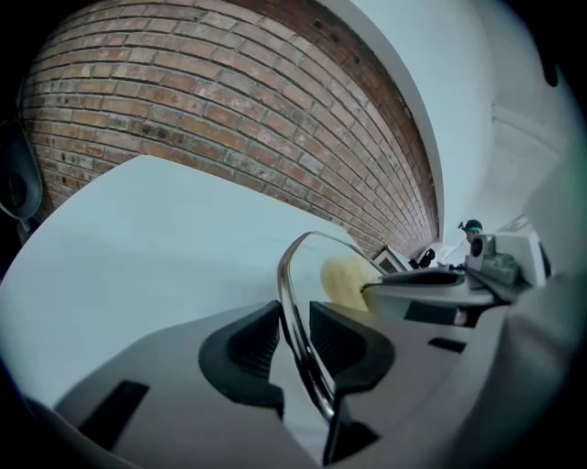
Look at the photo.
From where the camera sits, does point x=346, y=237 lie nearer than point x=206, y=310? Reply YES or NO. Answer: NO
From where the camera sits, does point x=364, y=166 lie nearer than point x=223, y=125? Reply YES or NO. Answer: NO
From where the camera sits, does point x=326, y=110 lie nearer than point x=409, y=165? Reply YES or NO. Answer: YES
